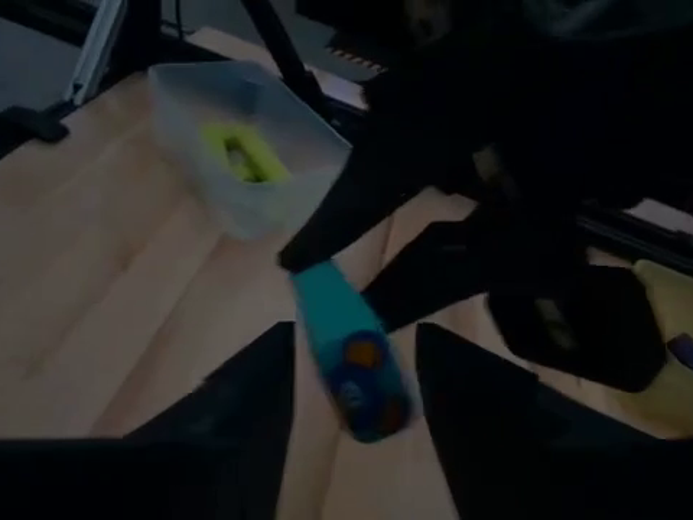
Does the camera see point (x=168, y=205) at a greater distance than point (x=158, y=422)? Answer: yep
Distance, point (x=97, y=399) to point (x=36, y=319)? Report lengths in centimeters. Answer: 7.1
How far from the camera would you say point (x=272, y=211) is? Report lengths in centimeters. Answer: 38.4
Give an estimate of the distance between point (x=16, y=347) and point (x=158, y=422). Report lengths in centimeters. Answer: 27.5
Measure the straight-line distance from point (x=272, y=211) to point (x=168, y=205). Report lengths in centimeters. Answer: 9.3
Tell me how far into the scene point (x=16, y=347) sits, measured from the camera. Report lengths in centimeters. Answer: 26.8
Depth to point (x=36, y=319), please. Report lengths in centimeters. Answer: 28.5
